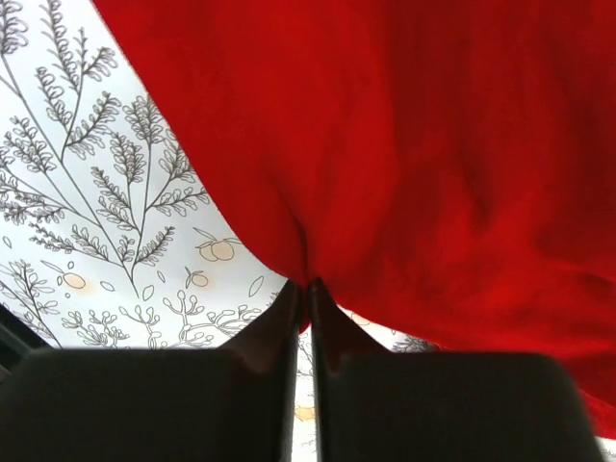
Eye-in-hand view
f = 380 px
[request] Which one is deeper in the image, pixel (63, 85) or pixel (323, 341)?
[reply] pixel (63, 85)
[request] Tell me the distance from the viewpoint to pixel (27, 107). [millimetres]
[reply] 112
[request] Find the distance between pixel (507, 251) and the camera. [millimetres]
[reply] 125
